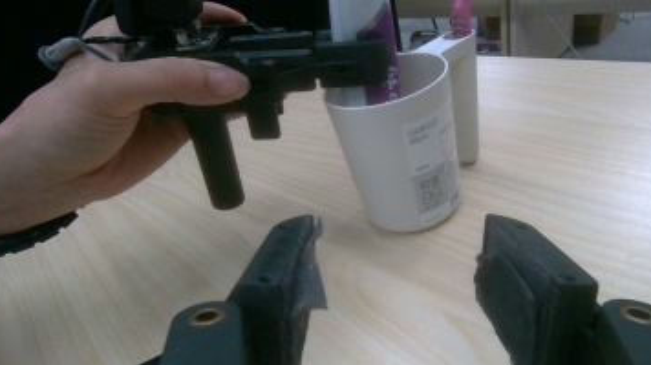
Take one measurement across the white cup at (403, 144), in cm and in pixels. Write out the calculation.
Real size ≈ 7.0 cm
Edge pixels: (347, 165), (454, 126)
Size in the image = √((454 - 347)² + (165 - 126)²) = 114 px
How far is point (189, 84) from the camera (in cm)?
17.6
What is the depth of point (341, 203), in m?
0.315
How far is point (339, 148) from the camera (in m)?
0.382
